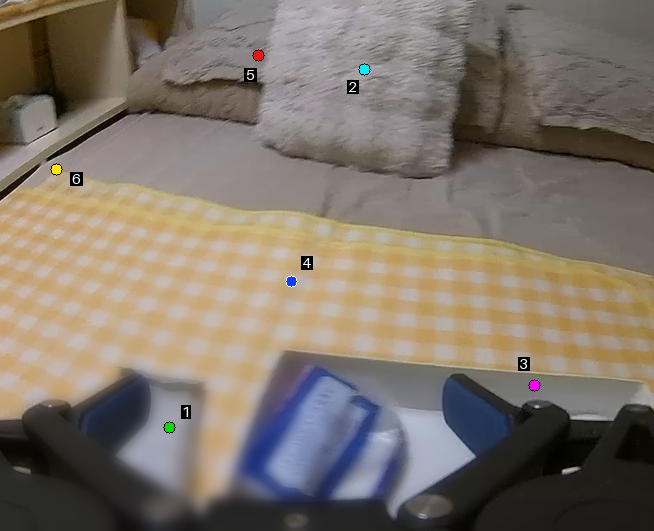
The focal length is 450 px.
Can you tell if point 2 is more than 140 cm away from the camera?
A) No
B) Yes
A
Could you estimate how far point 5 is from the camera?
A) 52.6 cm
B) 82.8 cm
B
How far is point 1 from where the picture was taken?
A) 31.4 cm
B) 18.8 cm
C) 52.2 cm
A
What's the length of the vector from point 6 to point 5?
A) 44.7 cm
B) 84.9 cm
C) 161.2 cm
A
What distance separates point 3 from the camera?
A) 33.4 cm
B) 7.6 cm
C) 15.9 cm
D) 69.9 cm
A
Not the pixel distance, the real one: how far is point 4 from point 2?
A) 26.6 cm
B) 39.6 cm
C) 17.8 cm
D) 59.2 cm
B
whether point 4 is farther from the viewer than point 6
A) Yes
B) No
B
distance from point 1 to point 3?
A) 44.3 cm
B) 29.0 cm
B
